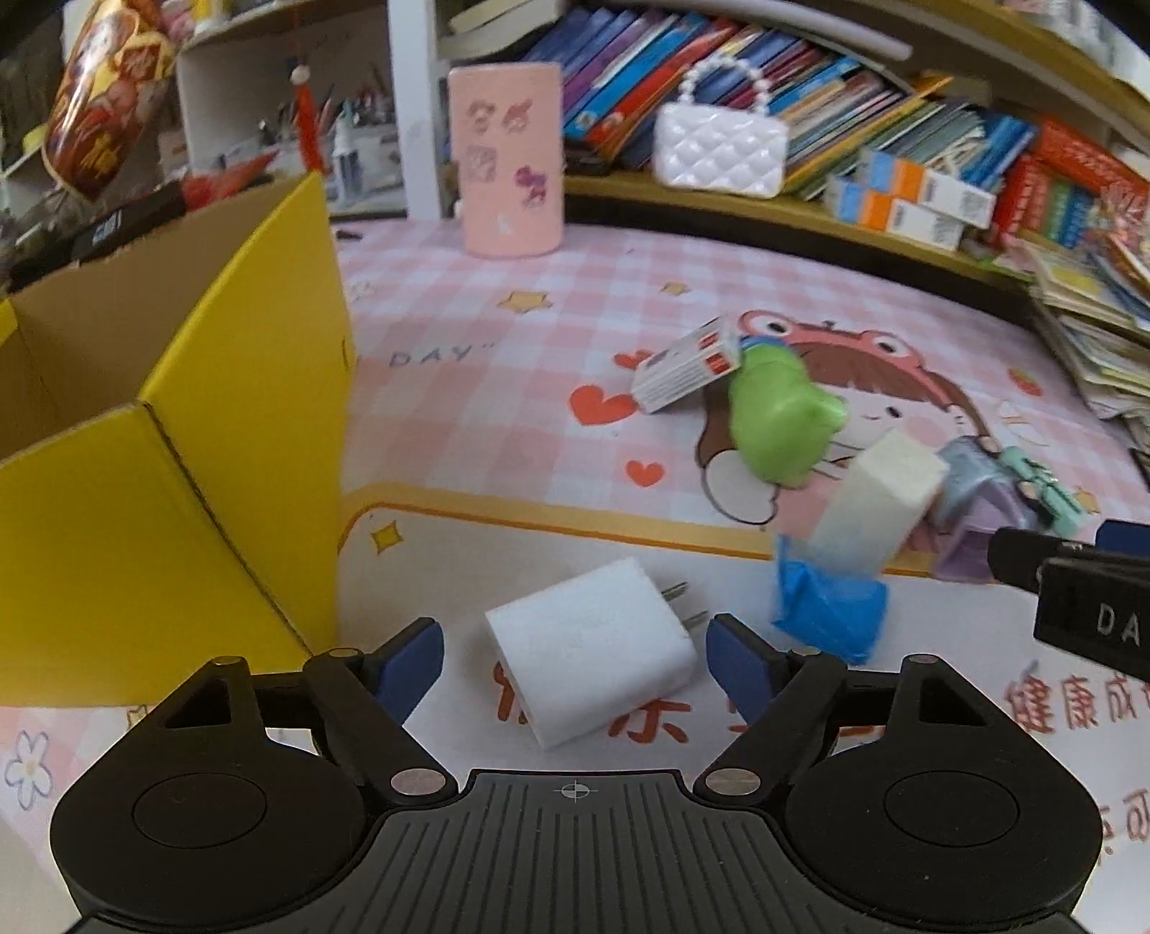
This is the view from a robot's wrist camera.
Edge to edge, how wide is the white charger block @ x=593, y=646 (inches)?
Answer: 2.0
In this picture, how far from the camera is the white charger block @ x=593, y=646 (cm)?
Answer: 14.6
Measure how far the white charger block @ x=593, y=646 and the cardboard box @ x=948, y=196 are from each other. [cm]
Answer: 54.2
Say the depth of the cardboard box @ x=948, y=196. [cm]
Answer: 37.4
